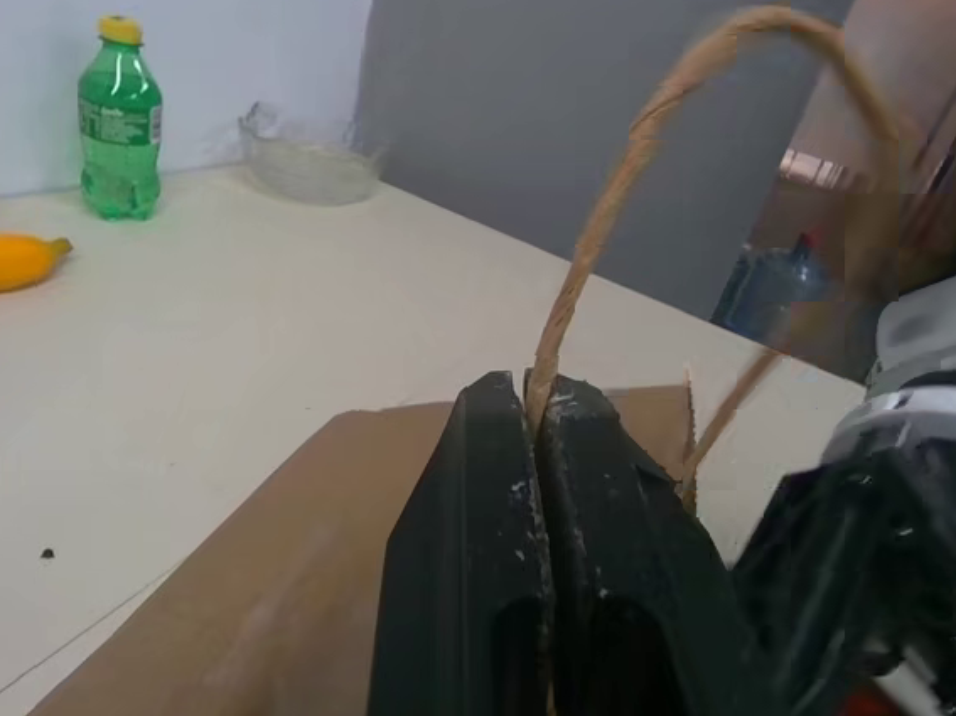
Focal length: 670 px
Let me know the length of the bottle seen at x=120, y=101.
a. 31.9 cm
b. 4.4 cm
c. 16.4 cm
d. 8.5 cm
c. 16.4 cm
